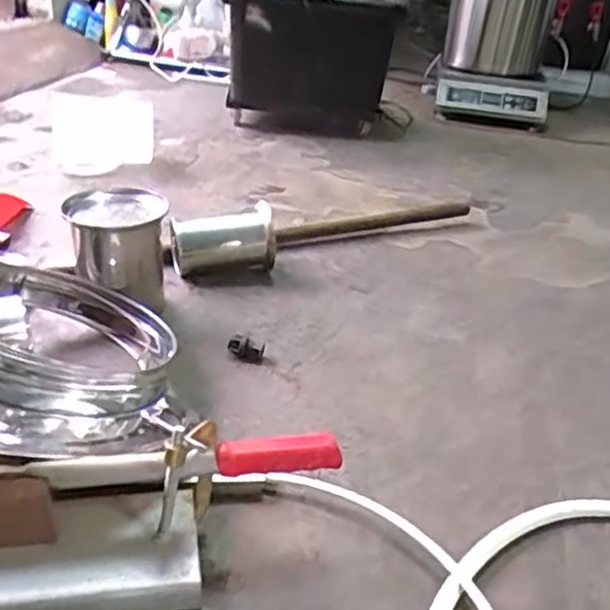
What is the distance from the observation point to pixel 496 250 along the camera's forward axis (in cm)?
140.0

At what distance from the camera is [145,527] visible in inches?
25.79

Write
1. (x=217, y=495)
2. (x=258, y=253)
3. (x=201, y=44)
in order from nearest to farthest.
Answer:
1. (x=217, y=495)
2. (x=258, y=253)
3. (x=201, y=44)

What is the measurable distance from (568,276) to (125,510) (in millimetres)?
988

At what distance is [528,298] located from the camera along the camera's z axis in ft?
4.033

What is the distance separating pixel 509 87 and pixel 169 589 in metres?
2.136

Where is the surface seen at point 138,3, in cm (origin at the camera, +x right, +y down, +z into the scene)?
(-61.2, -111.2, 257.5)

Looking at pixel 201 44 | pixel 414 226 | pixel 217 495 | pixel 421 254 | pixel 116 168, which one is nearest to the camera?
pixel 217 495

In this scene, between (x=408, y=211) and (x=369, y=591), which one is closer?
(x=369, y=591)

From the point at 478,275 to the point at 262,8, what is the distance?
1050 millimetres

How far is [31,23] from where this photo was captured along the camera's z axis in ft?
8.544

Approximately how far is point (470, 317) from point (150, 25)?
1.928 metres

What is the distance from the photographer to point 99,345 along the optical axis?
1.006 metres

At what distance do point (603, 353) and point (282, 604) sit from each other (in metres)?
0.660

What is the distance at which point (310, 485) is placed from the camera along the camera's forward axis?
76.4cm

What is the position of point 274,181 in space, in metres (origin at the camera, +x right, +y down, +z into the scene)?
(-0.069, -0.283, 1.594)

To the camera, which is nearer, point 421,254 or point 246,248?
point 246,248

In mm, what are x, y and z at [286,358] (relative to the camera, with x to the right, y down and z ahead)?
(-26, 78, 1004)

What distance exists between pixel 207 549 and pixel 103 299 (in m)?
0.434

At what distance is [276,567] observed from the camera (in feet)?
2.229

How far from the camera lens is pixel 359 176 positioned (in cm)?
176.4

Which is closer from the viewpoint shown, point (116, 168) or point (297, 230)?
point (297, 230)

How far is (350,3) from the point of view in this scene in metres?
1.735
